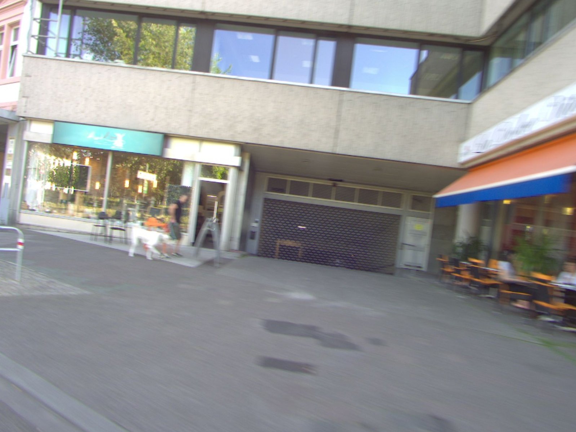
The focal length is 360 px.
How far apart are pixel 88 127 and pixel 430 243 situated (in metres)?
12.9

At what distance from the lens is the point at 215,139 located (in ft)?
37.7

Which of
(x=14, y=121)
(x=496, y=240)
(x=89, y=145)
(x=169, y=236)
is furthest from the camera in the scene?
(x=14, y=121)

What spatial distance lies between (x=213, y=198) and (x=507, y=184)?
13574 mm

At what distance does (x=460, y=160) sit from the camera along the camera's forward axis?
10.9 meters

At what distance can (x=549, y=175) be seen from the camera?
19.0 ft

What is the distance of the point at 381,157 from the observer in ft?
36.5

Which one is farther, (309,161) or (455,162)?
(309,161)

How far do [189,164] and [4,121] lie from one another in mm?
6699

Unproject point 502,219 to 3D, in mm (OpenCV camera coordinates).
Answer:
(6605, 114, 11032)

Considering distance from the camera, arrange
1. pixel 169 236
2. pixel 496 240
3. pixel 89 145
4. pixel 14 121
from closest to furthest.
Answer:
pixel 169 236
pixel 496 240
pixel 89 145
pixel 14 121

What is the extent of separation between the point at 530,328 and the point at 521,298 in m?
0.83

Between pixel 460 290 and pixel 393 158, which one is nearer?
pixel 460 290

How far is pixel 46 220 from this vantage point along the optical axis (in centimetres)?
1204

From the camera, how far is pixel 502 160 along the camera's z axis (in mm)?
9078

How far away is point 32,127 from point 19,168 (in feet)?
4.83

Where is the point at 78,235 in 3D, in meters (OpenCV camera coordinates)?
(-7.07, 0.63, 11.91)

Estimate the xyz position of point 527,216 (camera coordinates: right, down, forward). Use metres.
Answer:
(9.06, 0.04, 13.52)

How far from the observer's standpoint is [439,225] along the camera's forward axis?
13955 millimetres

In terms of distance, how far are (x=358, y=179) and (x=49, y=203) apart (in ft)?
37.6

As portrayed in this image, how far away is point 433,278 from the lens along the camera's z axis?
11987 mm

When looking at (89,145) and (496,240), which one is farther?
(89,145)

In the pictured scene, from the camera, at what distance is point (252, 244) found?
47.5 feet
